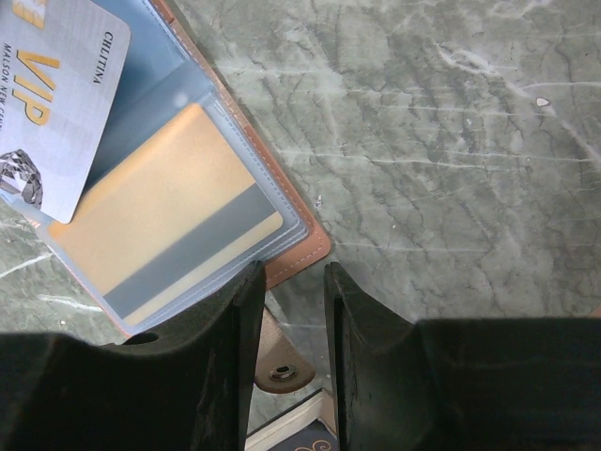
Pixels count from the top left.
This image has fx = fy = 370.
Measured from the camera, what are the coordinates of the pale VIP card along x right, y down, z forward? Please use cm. -7.3, -5.2, 10.9
